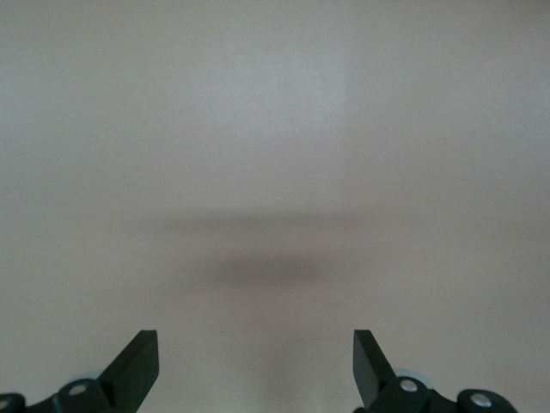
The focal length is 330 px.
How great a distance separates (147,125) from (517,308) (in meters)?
0.721

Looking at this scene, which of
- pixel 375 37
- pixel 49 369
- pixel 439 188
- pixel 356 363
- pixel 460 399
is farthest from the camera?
pixel 49 369

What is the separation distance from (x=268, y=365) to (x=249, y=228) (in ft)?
0.865

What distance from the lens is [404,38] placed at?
505 mm

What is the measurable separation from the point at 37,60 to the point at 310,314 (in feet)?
1.981

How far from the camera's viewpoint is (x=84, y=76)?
0.510 metres

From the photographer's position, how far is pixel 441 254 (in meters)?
0.580

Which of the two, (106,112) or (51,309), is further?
(51,309)

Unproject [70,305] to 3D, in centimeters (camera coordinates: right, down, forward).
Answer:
(-37.0, 17.0, 58.9)

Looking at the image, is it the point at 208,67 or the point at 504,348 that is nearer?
the point at 208,67

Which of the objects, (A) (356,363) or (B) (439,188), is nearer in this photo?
(A) (356,363)

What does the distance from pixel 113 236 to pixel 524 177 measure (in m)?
0.704

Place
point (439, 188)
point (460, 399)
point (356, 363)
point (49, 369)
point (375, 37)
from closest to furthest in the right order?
1. point (460, 399)
2. point (356, 363)
3. point (375, 37)
4. point (439, 188)
5. point (49, 369)

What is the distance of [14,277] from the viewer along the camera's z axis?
1.891ft

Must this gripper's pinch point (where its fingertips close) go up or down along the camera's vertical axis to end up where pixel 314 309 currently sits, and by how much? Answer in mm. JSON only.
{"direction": "down", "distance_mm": 116}

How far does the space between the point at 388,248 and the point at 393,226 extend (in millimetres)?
39

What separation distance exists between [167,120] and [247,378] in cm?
48.1

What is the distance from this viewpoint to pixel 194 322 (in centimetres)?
59.9

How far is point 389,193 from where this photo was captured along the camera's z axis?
557 millimetres

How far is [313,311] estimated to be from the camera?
1.968 ft

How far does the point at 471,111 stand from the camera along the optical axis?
20.91 inches

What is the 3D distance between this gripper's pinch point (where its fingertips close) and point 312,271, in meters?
0.430

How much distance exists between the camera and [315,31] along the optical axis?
502mm

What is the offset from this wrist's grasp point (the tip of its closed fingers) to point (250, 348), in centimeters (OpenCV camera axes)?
(-4.0, 19.1, 44.6)

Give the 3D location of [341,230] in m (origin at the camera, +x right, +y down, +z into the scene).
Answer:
(0.109, 0.034, 0.570)

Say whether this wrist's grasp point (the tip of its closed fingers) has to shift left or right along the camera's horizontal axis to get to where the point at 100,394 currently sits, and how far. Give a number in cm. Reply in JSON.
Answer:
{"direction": "left", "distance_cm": 4.6}

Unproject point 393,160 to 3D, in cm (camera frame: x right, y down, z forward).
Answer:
(18.9, -8.2, 54.5)
